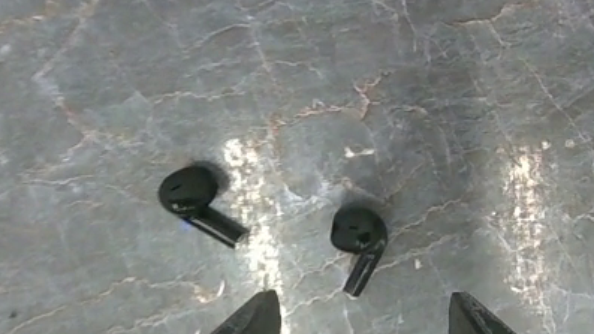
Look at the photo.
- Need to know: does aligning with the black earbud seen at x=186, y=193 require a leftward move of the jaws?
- Yes
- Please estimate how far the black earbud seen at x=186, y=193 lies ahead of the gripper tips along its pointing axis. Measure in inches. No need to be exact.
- Approximately 2 in
